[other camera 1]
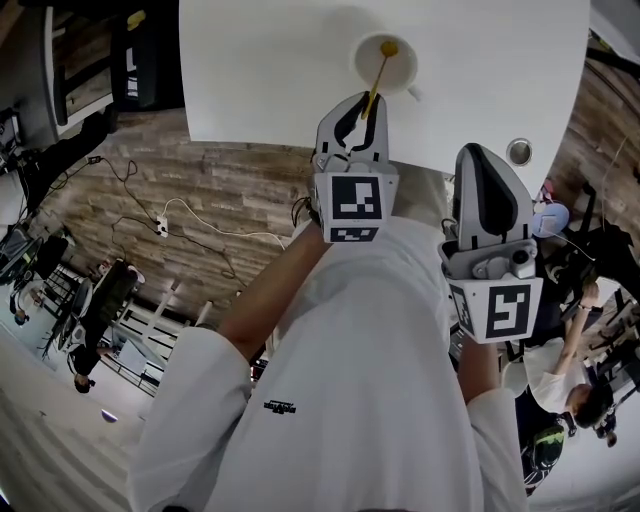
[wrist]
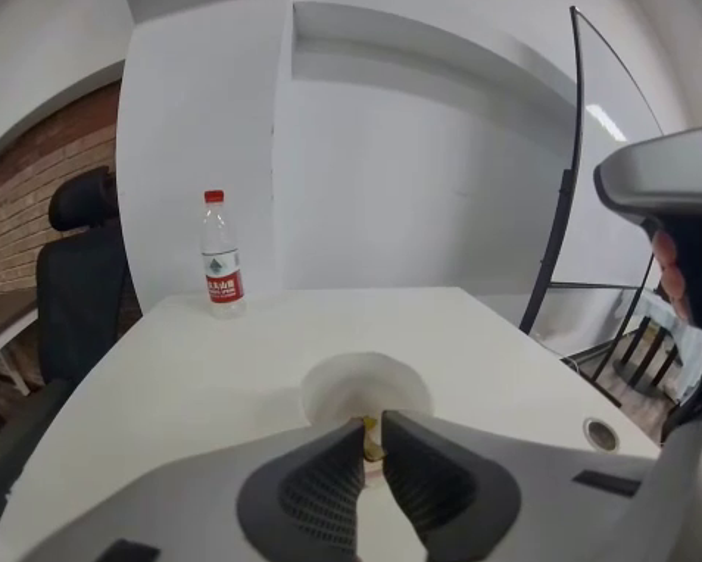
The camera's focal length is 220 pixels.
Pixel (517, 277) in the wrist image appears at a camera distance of 81 centimeters.
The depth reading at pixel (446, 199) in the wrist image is 64 centimeters.
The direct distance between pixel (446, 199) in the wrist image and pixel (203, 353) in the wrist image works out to 71 centimeters.
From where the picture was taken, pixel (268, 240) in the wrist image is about 41 centimeters away.
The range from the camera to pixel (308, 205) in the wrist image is 56 centimeters.
